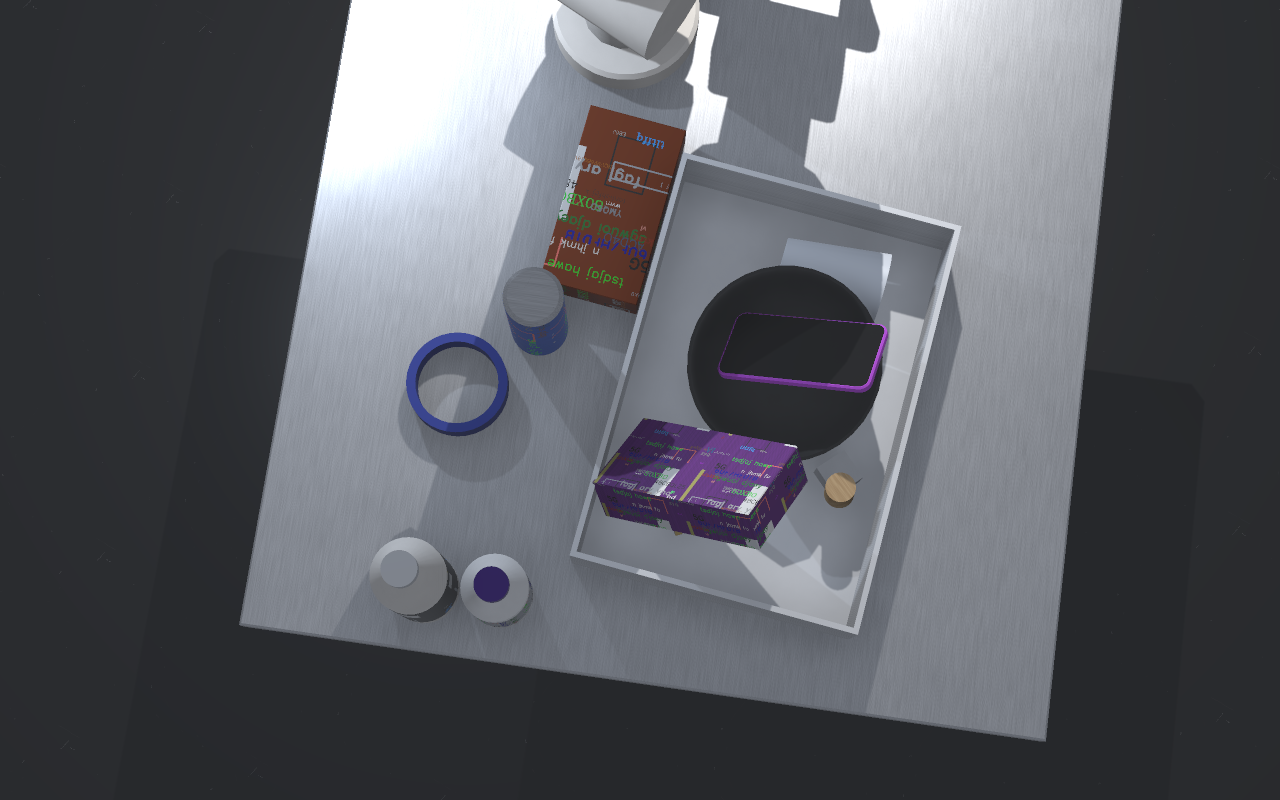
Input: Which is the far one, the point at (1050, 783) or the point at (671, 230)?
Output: point at (1050, 783)
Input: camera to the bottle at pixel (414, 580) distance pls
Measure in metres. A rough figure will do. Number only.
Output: 1.6
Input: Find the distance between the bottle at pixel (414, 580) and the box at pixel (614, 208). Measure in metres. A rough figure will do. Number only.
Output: 0.4
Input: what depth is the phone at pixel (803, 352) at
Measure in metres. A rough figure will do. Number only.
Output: 1.7
